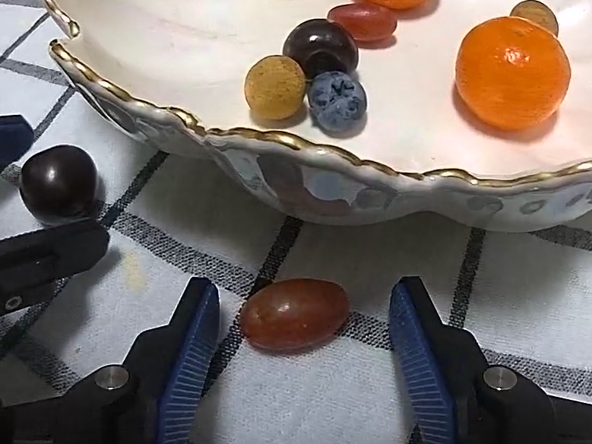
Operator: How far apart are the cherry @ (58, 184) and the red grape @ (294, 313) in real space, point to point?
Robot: 8.7 cm.
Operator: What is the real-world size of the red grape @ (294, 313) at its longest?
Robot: 3.1 cm.
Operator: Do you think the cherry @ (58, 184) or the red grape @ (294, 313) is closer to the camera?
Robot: The red grape.
